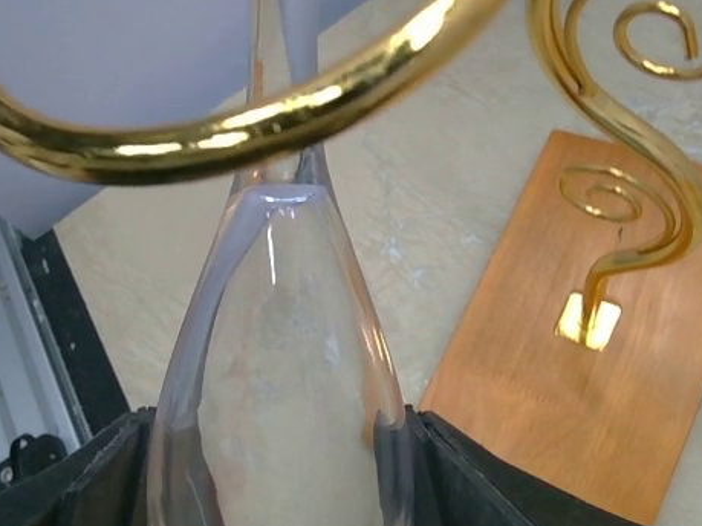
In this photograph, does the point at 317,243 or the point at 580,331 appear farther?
the point at 580,331

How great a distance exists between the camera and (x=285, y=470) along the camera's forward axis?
0.114 meters

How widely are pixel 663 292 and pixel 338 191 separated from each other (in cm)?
20.3

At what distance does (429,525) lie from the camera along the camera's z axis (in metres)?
0.117

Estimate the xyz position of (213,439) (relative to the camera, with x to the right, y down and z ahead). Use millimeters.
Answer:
(-24, 31, 114)

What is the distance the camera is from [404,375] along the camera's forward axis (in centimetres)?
38.3

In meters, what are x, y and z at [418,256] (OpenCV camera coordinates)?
(0.040, -0.004, 0.413)

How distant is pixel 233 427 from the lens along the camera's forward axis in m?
0.113

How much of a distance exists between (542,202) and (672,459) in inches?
5.87

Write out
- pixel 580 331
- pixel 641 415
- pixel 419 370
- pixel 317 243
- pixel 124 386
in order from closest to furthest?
pixel 317 243 < pixel 641 415 < pixel 580 331 < pixel 419 370 < pixel 124 386

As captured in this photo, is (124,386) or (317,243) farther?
(124,386)

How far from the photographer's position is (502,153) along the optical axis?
0.429m

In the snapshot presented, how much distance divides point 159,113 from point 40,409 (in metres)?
0.239

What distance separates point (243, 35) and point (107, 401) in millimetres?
288

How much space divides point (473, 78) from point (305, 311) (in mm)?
383

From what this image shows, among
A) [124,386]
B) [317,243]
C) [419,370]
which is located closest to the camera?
[317,243]

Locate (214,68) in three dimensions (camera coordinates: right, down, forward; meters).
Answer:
(-0.107, -0.151, 0.514)

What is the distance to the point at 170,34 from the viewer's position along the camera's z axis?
18.73 inches

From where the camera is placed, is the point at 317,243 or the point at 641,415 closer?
the point at 317,243

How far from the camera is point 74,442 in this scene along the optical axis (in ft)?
1.358

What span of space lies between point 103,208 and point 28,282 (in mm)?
83

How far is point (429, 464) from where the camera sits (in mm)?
117

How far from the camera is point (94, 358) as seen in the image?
17.49 inches
